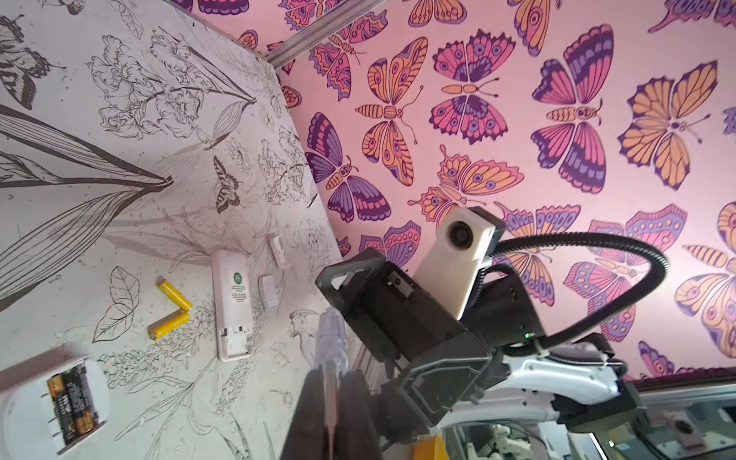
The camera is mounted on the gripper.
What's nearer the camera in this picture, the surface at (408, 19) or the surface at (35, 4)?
The surface at (35, 4)
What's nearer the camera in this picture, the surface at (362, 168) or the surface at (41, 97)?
The surface at (41, 97)
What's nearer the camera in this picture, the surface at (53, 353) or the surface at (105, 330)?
The surface at (53, 353)
